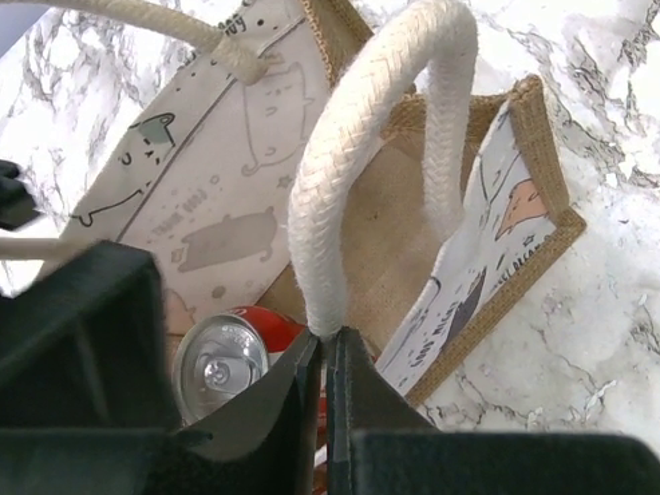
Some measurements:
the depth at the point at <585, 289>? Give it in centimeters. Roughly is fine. Roughly 27 centimeters from the viewpoint.
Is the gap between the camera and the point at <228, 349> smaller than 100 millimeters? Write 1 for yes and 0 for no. 0
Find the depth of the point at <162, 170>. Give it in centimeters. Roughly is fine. 25 centimeters.
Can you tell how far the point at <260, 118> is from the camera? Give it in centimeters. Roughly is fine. The depth is 26 centimeters.
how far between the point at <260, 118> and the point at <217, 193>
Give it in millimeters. roughly 47 millimeters
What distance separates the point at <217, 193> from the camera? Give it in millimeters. 280 millimeters.
